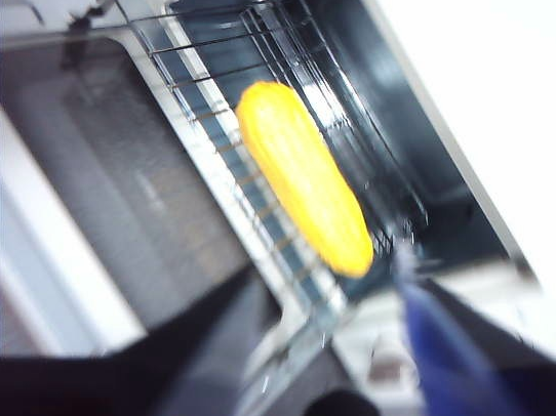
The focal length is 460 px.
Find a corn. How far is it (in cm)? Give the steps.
Pixel: (281, 137)
Edges: (251, 86), (364, 273)
Span in pixels = sqrt((364 - 251)**2 + (273 - 86)**2) = 218 px
Real span ~ 13.7 cm
Distance from the camera = focal length * real span / span in pixels = 460 * 13.7 / 218 = 28.9 cm
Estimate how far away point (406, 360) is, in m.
0.307
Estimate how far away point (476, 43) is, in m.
0.236
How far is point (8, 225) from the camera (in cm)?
26.1
